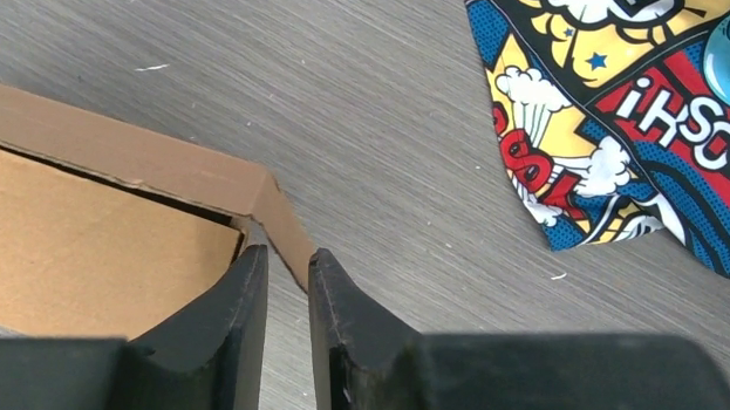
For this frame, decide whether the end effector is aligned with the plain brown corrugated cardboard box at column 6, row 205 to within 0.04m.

no

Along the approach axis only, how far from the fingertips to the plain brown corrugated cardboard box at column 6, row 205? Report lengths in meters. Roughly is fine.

0.03m

